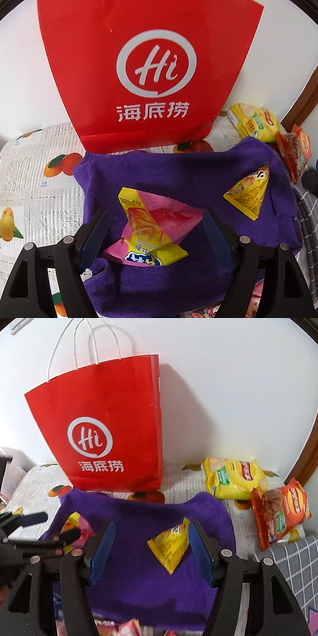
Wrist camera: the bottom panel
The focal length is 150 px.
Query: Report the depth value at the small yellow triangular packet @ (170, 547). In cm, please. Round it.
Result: 21 centimetres
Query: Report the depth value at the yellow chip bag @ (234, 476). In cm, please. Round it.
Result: 30 centimetres
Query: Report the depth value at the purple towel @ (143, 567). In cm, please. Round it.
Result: 22 centimetres
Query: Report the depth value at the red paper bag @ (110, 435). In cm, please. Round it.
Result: 22 centimetres
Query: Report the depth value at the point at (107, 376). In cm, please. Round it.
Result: 15 centimetres
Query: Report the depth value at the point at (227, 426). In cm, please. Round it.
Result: 31 centimetres
